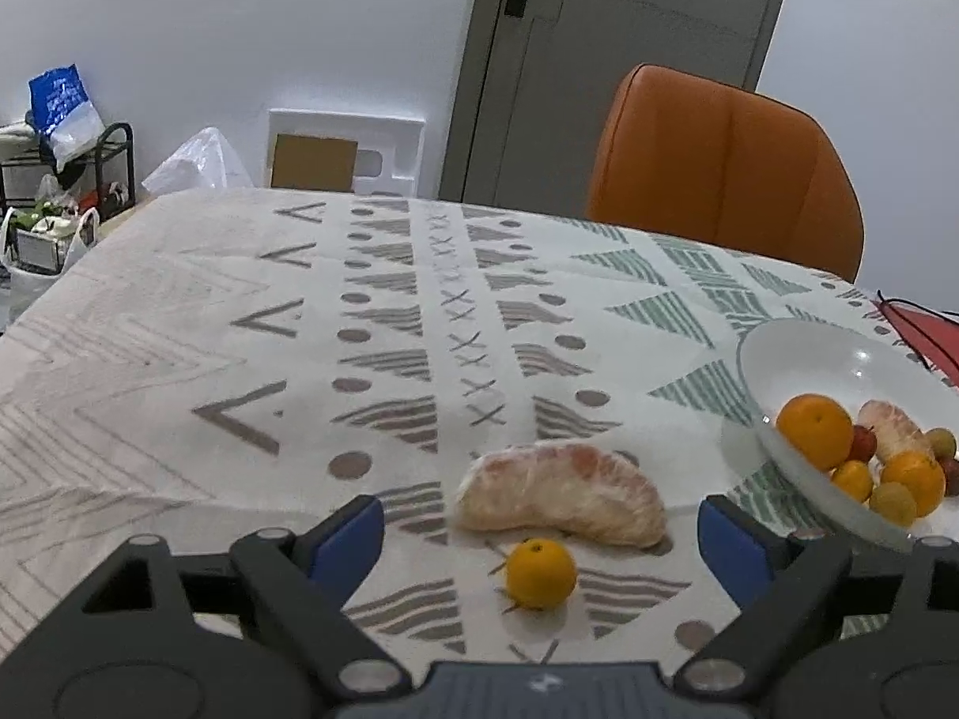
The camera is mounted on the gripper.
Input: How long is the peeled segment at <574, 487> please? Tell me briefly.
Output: 3.2 inches end to end.
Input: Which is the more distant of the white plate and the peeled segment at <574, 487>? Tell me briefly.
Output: The white plate, by depth.
